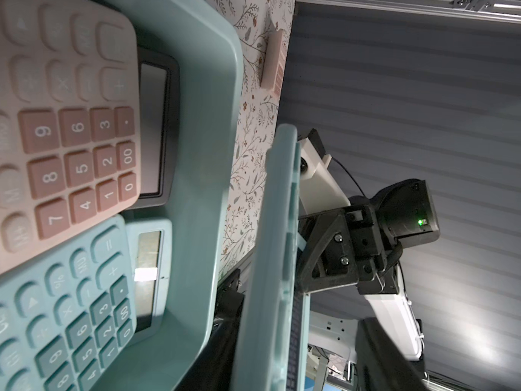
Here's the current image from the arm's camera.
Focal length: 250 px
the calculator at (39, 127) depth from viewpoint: 4.5 inches
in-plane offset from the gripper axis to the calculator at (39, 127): left: 4.6 inches, up: 2.3 inches
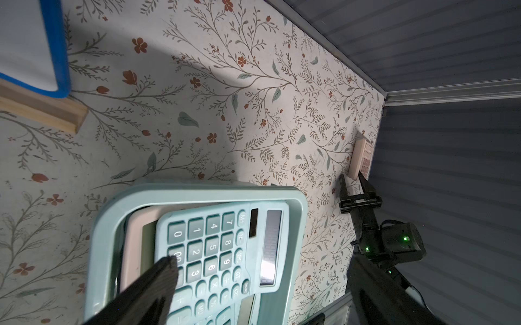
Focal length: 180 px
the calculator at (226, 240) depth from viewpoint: 7.6 inches
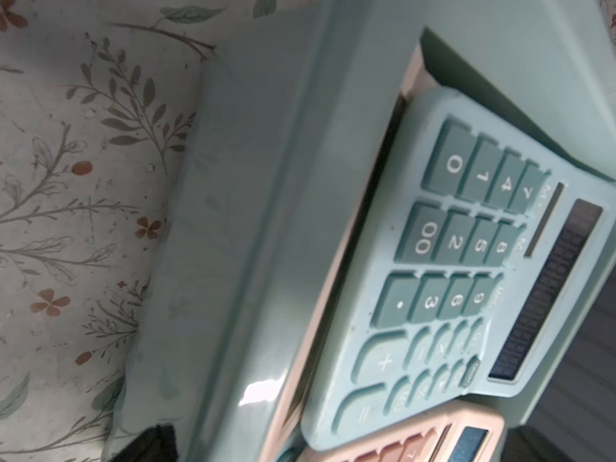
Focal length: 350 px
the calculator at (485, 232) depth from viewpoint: 4.9 inches
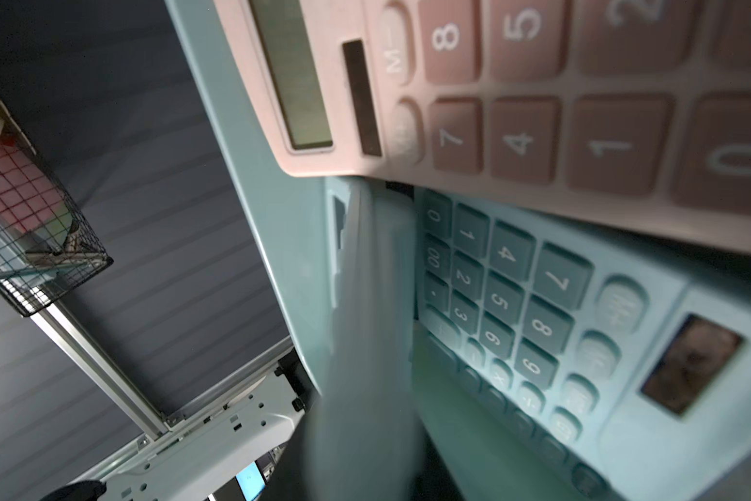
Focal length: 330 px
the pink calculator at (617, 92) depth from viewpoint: 2.3 inches
